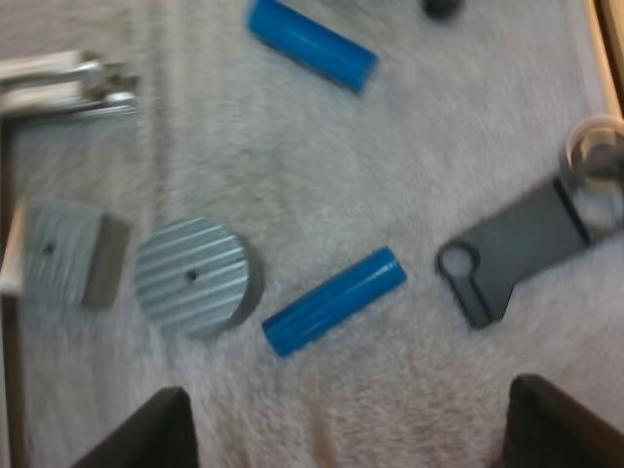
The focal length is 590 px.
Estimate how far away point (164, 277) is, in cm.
24.9
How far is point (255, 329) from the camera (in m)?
0.270
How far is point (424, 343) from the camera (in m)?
0.259
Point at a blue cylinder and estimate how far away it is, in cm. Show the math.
Pixel: (375, 275)
Edges: (270, 343), (397, 260)
Span in the image = sqrt((397 - 270)^2 + (343 - 260)^2) = 152 px
Physical span ≈ 6.5 cm
Distance = focal length * physical span / span in the image = 590 * 6.5 / 152 = 25.2 cm
